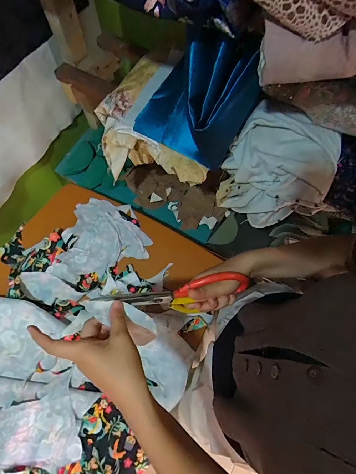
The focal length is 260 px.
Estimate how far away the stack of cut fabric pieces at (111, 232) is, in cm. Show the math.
Edge pixels: (62, 237), (149, 237)
True span across the line of sight ~ 20.3 cm
Span in pixels = 149 - 62 = 87 px
Distance = focal length * true span / span in pixels = 260 * 20.3 / 87 = 60.7 cm
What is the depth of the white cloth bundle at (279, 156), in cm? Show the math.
Edge pixels: (308, 118), (251, 226)
True span across the line of sight ~ 22.9 cm
Span in pixels = sqrt((308 - 251)**2 + (226 - 118)**2) = 122 px
Distance = focal length * true span / span in pixels = 260 * 22.9 / 122 = 48.8 cm
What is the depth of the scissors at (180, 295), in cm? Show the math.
Edge pixels: (91, 301), (232, 272)
True span across the line of sight ~ 20.5 cm
Span in pixels = sqrt((232 - 91)**2 + (301 - 272)**2) = 144 px
Distance = focal length * true span / span in pixels = 260 * 20.5 / 144 = 37.0 cm
